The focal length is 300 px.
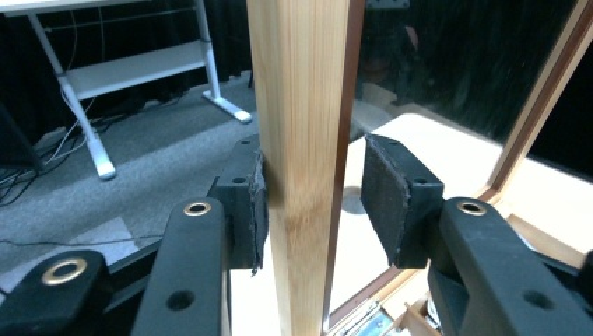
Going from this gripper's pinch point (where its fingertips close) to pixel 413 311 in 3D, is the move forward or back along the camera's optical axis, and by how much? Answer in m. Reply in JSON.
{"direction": "forward", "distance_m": 0.082}

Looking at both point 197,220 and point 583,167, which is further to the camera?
point 583,167

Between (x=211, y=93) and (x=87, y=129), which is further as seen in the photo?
(x=211, y=93)

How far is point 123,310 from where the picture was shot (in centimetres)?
6.1

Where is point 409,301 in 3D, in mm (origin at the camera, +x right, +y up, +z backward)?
(73, -86, -196)

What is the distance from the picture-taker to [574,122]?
0.41 m

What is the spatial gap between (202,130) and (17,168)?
2.682 ft

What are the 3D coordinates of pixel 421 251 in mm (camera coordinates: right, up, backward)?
(35, -23, -85)

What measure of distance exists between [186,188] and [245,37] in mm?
1315

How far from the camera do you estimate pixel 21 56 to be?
140.6 cm

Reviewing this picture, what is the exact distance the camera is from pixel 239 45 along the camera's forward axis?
7.147 feet

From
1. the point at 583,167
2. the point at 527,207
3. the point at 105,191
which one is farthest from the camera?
the point at 105,191

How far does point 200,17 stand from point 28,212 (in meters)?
1.25

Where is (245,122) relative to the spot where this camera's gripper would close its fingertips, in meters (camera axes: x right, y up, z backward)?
(-0.305, 0.265, -1.681)

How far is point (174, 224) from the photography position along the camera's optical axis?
0.224 feet

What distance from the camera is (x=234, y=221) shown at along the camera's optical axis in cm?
8.2

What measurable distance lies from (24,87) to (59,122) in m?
0.23

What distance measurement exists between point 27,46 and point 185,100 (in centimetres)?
81.9

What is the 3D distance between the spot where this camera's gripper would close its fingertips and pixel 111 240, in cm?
127.6

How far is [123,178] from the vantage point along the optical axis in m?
1.41

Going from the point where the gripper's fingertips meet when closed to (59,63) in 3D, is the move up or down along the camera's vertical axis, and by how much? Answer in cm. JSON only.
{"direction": "up", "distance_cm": 47.2}

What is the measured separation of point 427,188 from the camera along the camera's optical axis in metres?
0.08

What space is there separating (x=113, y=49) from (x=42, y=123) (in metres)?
0.55

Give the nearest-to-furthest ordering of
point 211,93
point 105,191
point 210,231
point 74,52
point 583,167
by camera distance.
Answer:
point 210,231 < point 583,167 < point 105,191 < point 74,52 < point 211,93

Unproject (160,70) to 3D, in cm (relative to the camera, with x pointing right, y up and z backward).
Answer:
(-77.0, 55.1, -170.7)

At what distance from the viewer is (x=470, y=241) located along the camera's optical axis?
62 millimetres
